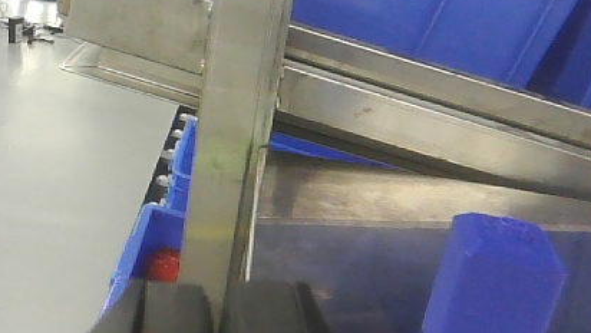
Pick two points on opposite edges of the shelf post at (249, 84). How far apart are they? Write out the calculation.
Actual size ≈ 6.0 cm
Edge pixels: (204, 77), (276, 89)
Size in pixels = √((276 − 204)² + (89 − 77)²) = 73 px
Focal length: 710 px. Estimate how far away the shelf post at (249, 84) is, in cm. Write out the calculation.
Distance = focal length × actual size ÷ size in pixels = 710 × 6.0 ÷ 73 = 58.4 cm
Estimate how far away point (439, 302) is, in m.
0.34
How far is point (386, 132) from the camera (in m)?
0.60
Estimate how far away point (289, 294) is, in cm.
10.5
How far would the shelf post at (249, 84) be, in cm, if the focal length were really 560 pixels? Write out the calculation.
Distance = focal length × actual size ÷ size in pixels = 560 × 6.0 ÷ 73 = 46.0 cm
